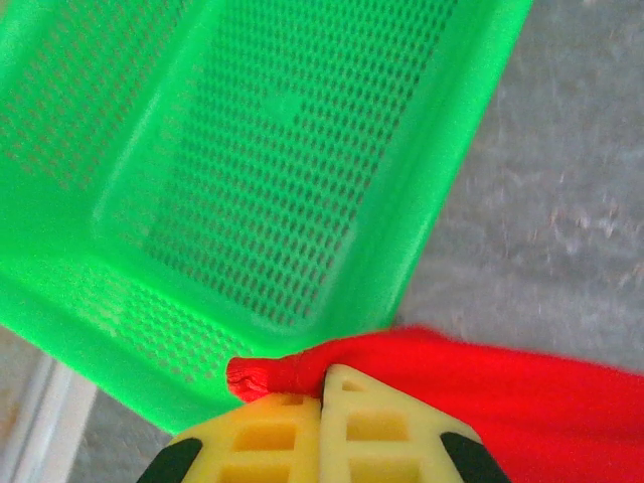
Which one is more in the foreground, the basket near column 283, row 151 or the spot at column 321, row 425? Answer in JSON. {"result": "spot at column 321, row 425"}
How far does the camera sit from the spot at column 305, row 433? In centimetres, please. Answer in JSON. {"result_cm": 6.6}
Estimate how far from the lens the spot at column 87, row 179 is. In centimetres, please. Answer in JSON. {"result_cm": 28.4}
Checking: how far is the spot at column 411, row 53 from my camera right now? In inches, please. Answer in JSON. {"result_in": 11.0}
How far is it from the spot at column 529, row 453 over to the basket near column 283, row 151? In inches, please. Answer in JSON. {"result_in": 9.1}
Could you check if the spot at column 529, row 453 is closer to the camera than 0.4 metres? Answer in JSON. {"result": true}
